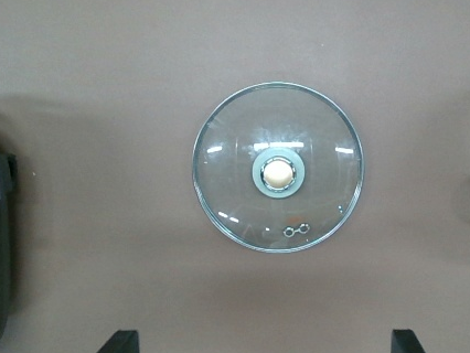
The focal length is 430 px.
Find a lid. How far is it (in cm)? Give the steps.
Pixel: (279, 159)
Edge pixels: (193, 167), (363, 167)
Size in the image = 363 - 193 = 170 px
Real size ≈ 23.9 cm
Distance from the camera = focal length × real size / size in the image = 430 × 23.9 / 170 = 60.5 cm
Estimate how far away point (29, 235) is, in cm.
60.6
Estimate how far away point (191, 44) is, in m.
0.583
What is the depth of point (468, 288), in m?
0.628
